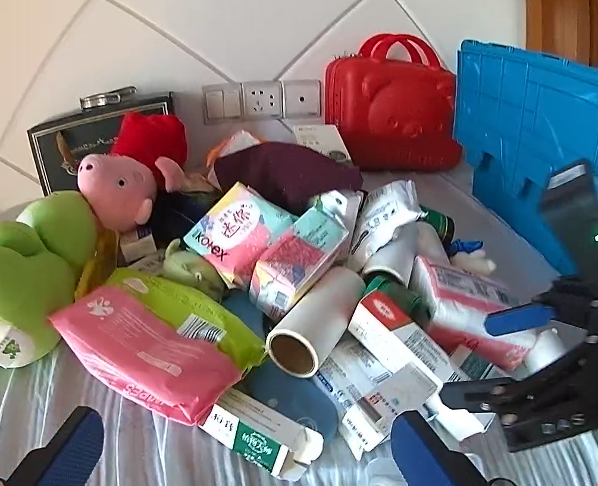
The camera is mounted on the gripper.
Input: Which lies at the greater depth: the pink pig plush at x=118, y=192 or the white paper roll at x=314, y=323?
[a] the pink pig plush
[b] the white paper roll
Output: [a]
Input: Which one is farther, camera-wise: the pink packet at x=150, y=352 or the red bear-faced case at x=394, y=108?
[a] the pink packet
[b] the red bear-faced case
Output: [b]
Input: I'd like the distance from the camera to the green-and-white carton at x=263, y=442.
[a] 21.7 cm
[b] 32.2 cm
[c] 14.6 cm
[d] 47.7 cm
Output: [a]
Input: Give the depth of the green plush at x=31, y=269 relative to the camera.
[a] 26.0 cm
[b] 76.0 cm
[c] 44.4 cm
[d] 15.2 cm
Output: [a]
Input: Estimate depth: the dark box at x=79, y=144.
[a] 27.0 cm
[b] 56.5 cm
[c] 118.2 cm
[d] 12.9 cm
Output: [b]
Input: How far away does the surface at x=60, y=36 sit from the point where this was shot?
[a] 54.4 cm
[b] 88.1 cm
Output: [a]
